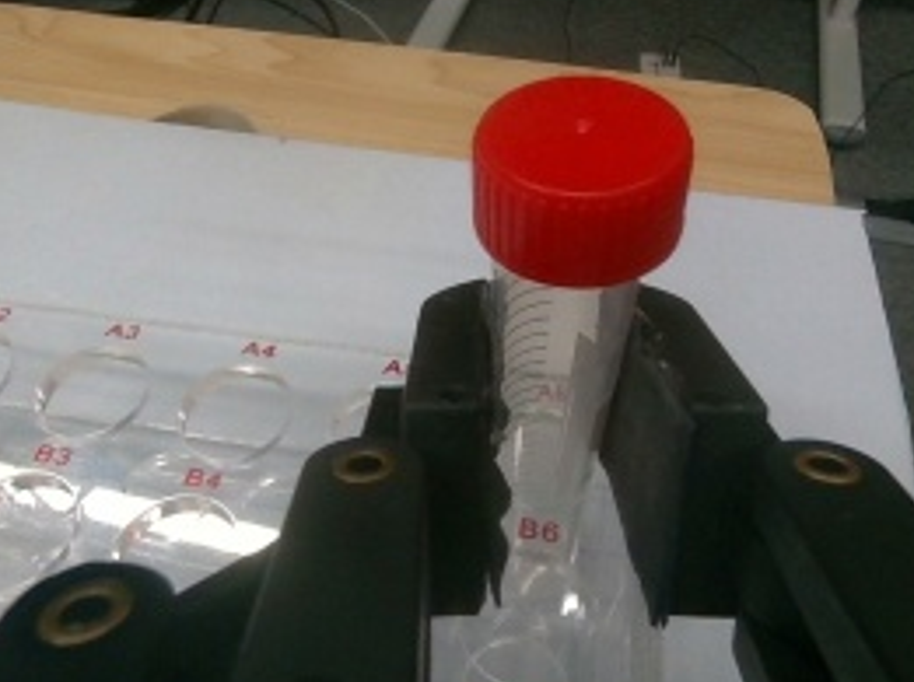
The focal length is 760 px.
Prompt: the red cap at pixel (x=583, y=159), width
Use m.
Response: 0.018 m

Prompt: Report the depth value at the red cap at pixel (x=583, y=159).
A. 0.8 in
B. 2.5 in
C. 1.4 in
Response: B

